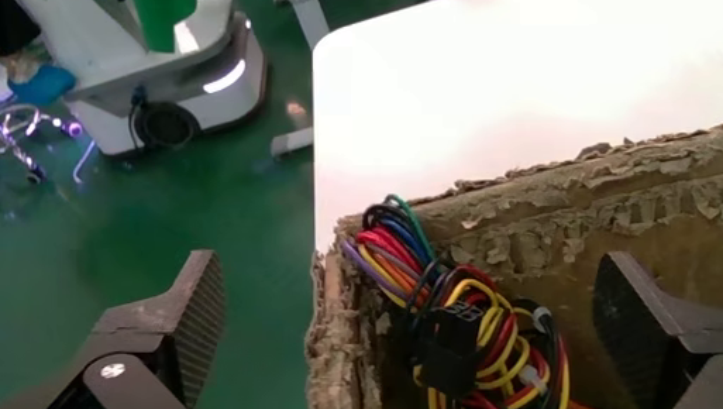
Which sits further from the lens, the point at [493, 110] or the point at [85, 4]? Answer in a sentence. Checking the point at [85, 4] against the point at [493, 110], the farther from the camera turns out to be the point at [85, 4].
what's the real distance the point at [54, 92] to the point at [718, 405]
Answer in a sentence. In the real scene, the point at [54, 92] and the point at [718, 405] are separated by 2.07 metres, point to point.
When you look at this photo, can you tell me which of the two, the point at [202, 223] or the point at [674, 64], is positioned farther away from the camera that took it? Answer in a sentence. Ranking the point at [202, 223] and the point at [674, 64] by depth, the farther comes out as the point at [202, 223].
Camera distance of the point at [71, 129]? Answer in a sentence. Measured from the camera, the point at [71, 129] is 2.45 metres away.
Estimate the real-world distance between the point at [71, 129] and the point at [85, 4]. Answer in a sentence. Between the point at [71, 129] and the point at [85, 4], the distance is 0.86 metres.
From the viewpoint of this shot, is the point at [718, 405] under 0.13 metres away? yep
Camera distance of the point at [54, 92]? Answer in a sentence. The point at [54, 92] has a depth from the camera of 1.88 metres.
